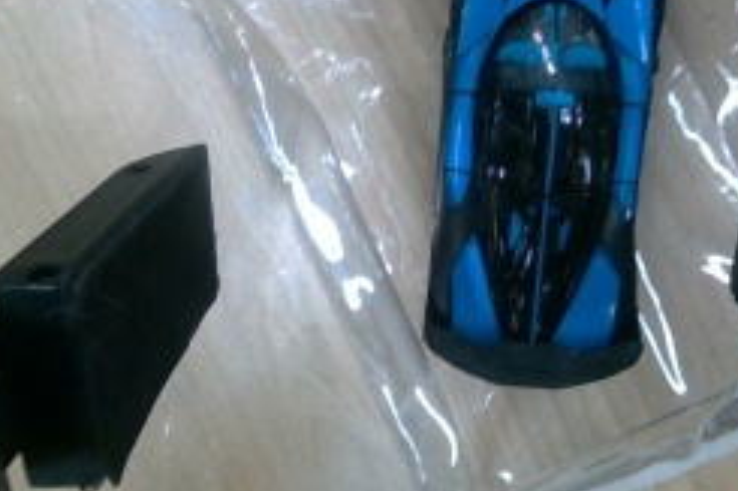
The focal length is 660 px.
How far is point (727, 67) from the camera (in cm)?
22.5
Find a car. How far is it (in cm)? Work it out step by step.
Location: (546, 140)
Opposite edges: (442, 139), (643, 151)
Span in pixels = sqrt((643 - 442)**2 + (151 - 139)**2) = 201 px
True span ~ 6.3 cm
Distance = focal length * true span / span in pixels = 660 * 6.3 / 201 = 20.7 cm
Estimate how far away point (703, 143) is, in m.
0.23
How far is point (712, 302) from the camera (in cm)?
23.4
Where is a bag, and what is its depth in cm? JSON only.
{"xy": [375, 64], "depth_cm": 22.9}
